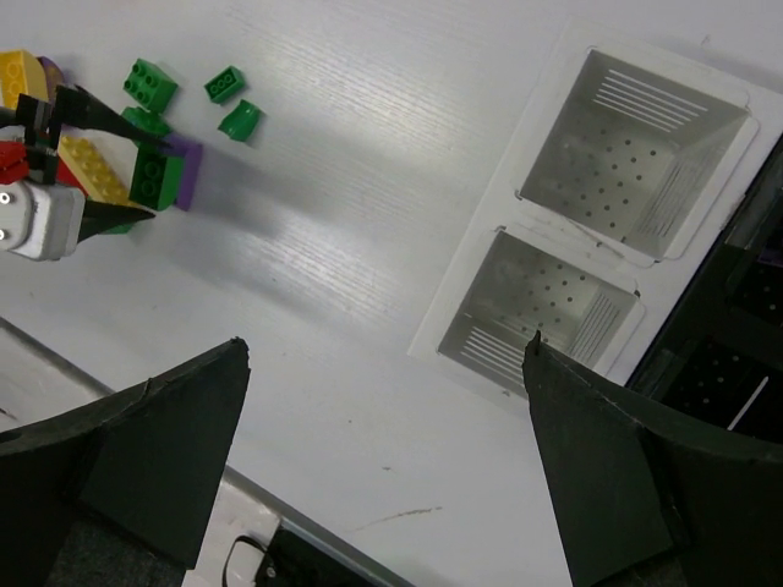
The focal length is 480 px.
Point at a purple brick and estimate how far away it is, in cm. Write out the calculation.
Location: (184, 147)
Edges: (183, 137), (183, 209)
Size in the image = 209 - 137 = 72 px
Physical size: about 6.3 cm
Distance = focal length * physical size / size in the image = 480 * 6.3 / 72 = 42.0 cm
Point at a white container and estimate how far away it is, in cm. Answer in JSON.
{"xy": [640, 146], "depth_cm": 31.4}
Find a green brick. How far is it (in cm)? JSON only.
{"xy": [229, 80], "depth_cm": 40.3}
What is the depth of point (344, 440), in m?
0.43
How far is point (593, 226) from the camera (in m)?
0.33
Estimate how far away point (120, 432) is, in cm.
8.3
